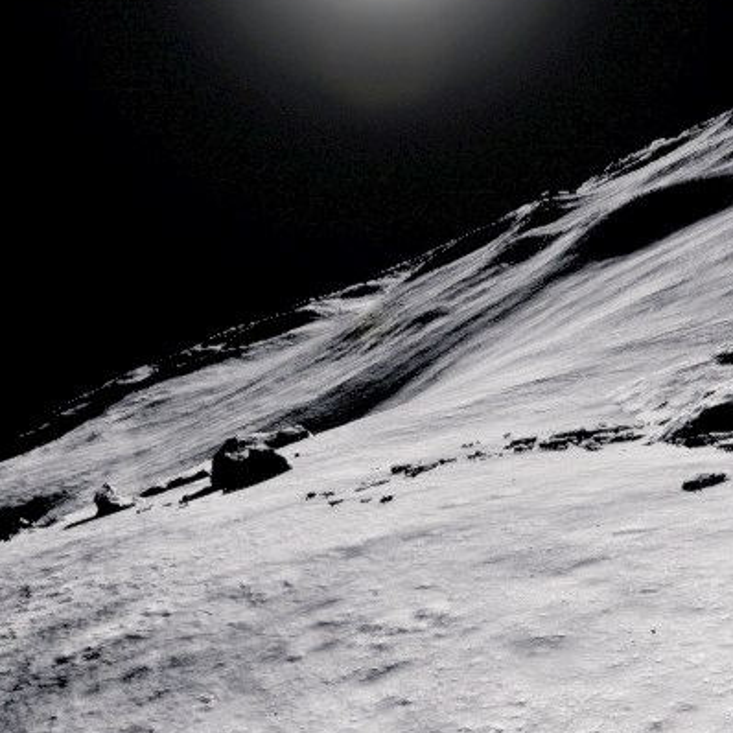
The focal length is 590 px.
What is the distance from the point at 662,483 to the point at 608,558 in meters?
5.19

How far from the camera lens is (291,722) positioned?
887 cm

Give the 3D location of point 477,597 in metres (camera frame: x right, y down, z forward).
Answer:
(2.19, 4.58, 11.01)

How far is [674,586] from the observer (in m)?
8.77

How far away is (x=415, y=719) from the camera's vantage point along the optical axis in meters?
7.73

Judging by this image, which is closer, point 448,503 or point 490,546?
point 490,546

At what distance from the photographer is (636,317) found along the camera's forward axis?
2641 inches

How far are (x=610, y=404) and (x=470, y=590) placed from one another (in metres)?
27.7

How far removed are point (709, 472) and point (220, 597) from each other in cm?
1372

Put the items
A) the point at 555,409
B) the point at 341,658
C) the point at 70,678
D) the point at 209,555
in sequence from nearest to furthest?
the point at 341,658
the point at 70,678
the point at 209,555
the point at 555,409

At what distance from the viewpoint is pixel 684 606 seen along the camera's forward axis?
8135 mm

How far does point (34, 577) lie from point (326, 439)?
107 feet

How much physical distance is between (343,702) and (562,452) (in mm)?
19043

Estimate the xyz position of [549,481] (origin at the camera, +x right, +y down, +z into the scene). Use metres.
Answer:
(6.00, 3.89, 18.89)

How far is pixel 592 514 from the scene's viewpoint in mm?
13627

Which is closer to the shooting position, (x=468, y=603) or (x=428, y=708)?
(x=428, y=708)

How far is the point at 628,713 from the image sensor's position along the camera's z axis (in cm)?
625

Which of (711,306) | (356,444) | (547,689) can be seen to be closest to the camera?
(547,689)

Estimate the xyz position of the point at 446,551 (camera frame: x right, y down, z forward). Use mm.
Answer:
(1996, 4680, 14121)

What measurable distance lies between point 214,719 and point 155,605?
8.87 metres

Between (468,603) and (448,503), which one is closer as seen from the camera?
(468,603)

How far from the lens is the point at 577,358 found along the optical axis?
57053 millimetres

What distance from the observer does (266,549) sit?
64.9ft
